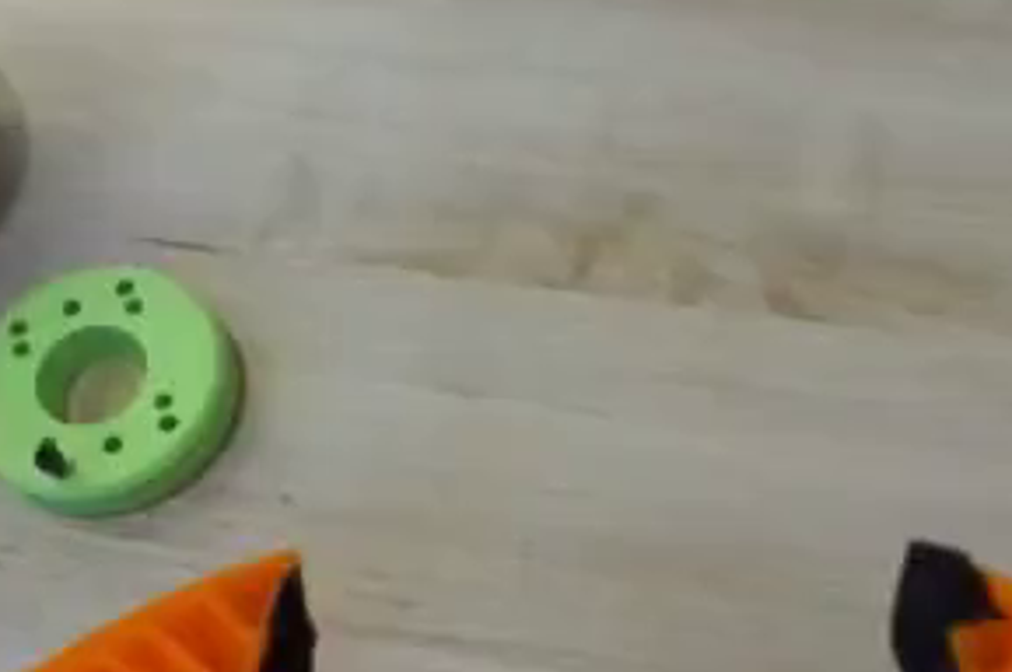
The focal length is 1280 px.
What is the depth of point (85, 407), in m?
0.44
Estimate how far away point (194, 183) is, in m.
0.48
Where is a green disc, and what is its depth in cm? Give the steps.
Pixel: (103, 372)
Edge pixels: (12, 483), (195, 300)
Span in the image = √((195 − 12)² + (483 − 300)²) = 259 px
Physical span ≈ 8.5 cm
Distance from the camera = focal length × physical span / span in the image = 1280 × 8.5 / 259 = 42.0 cm
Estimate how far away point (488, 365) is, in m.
0.44
